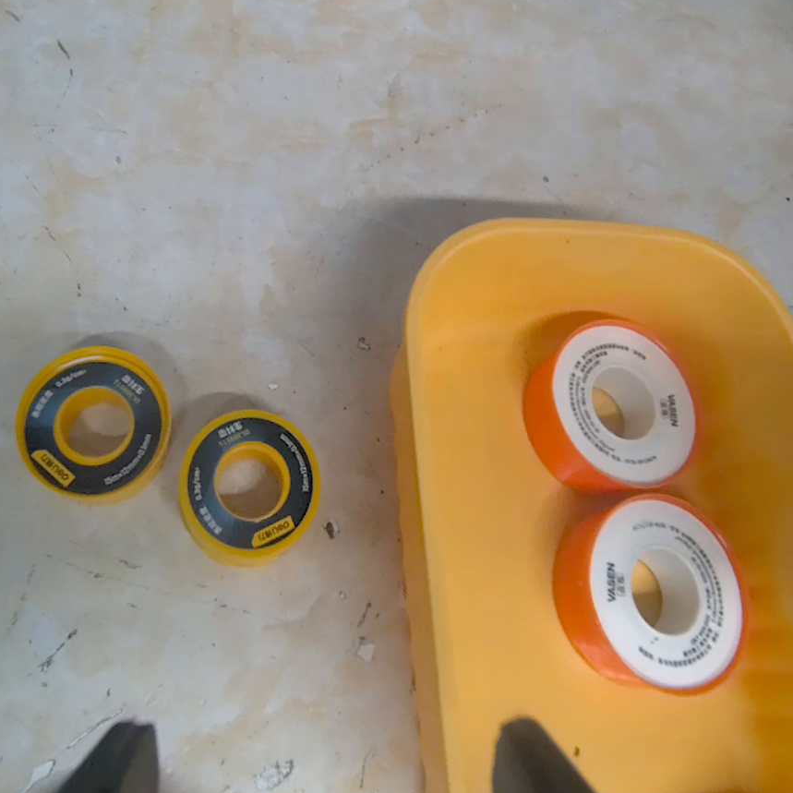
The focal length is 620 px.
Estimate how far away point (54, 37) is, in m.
0.306
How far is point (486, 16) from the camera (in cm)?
36.3
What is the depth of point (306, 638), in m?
0.241
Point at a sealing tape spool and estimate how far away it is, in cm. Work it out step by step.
Position in the image: (681, 652)
Edges: (565, 631), (735, 569)
Apparent span = sqrt((735 - 565)^2 + (631 - 569)^2) = 181 px
Actual span ≈ 7.2 cm
Depth = focal length * actual span / apparent span = 620 * 7.2 / 181 = 24.7 cm
